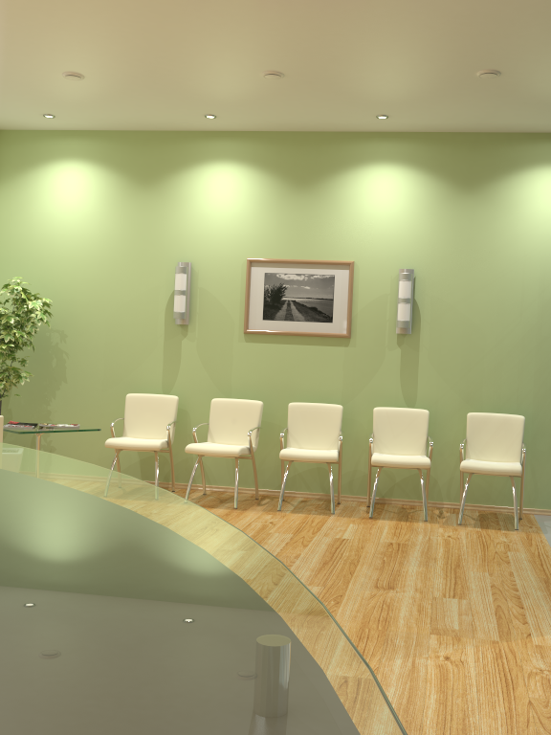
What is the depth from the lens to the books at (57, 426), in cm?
714.0
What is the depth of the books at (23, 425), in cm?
700.8
